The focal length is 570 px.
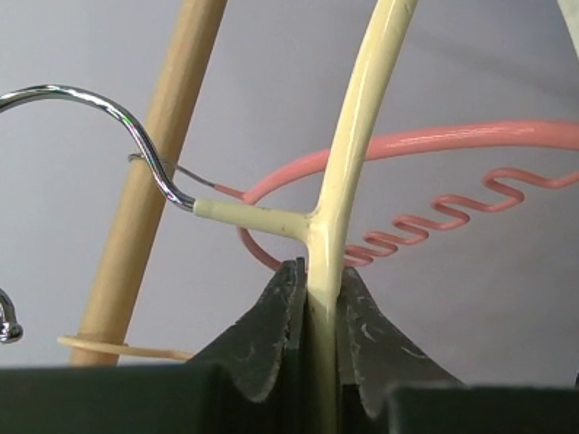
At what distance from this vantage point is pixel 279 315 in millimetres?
103

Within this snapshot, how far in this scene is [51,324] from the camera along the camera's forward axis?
25.85 inches

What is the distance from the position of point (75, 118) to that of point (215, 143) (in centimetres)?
15.6

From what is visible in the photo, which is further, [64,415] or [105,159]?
[105,159]

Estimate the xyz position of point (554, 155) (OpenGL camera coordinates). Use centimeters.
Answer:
(34.2, 8.0, -70.5)

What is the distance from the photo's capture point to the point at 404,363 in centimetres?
8.0

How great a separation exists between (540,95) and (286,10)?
336mm

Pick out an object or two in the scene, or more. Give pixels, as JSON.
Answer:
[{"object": "hanger", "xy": [369, 48]}]

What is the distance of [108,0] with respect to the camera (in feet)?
2.105

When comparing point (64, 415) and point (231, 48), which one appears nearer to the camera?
point (64, 415)

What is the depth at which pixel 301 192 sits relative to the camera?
669 mm

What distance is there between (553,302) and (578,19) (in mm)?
640

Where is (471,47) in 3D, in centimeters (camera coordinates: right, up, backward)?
(22.5, 21.0, -68.1)

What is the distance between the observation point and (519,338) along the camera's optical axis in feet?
2.359

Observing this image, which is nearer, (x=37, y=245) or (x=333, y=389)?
(x=333, y=389)

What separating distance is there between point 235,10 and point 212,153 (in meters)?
0.166

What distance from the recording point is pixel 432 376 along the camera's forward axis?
75 millimetres

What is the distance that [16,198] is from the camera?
2.122 feet
